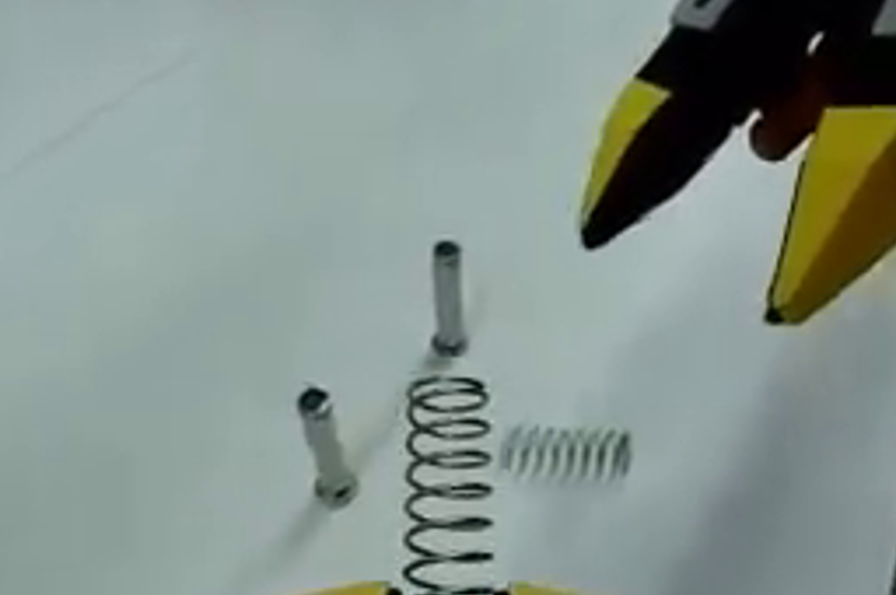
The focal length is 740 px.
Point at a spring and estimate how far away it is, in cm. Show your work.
Pixel: (537, 453)
Edge pixels: (505, 452), (631, 457)
Size in the image = sqrt((631 - 505)**2 + (457 - 452)**2) = 126 px
Real size ~ 5.2 cm
Distance from the camera = focal length * real size / size in the image = 740 * 5.2 / 126 = 30.5 cm
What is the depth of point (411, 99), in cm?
50.9
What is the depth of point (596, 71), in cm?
53.8
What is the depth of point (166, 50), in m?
0.591
